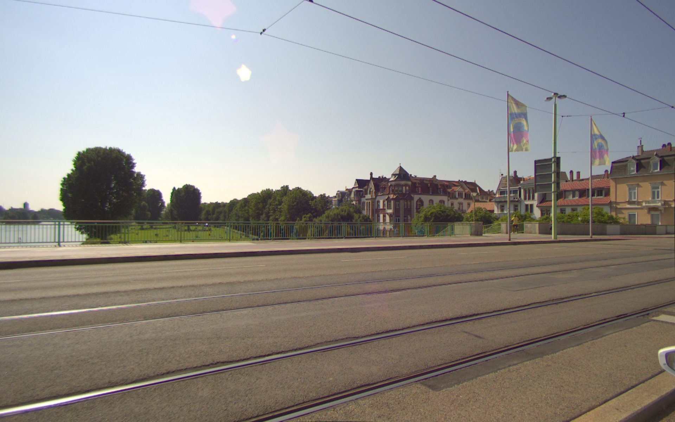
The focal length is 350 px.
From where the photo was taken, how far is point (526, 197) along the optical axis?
223ft

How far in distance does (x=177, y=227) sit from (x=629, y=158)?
62.7m

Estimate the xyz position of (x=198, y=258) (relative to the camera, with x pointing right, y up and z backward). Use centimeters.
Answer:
(-492, -150, -1199)

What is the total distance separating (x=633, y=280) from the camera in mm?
8081

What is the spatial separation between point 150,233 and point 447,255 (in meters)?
13.9

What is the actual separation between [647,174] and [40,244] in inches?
2648

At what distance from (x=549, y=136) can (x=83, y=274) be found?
1172 inches

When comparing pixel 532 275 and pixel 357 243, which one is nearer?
pixel 532 275

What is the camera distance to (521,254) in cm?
1399

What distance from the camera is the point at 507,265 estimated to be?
33.2 feet

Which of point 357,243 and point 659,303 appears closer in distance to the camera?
point 659,303

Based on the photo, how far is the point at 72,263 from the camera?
1089 centimetres

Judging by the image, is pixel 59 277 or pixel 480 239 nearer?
pixel 59 277

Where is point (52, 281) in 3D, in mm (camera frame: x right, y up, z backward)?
(-6348, -1439, -7643)

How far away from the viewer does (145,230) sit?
16962 mm

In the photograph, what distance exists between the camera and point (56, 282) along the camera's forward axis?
294 inches

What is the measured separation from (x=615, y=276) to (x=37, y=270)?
14951 millimetres

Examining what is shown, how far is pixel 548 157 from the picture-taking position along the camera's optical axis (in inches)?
1062

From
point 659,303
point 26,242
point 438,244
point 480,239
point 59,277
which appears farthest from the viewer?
point 480,239

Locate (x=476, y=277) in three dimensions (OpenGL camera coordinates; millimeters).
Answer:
(3128, -1425, -7963)

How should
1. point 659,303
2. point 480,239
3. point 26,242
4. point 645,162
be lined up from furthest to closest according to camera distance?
point 645,162, point 480,239, point 26,242, point 659,303

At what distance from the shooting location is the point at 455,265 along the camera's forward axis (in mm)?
9847

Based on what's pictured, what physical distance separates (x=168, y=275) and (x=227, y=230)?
417 inches
